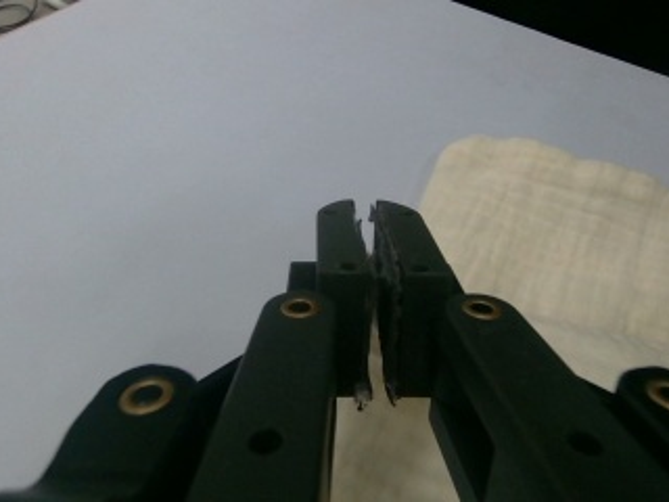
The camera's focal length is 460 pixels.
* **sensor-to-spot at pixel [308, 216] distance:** 0.196 meters.
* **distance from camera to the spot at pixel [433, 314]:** 0.086 meters.
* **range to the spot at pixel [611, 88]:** 0.261 meters.
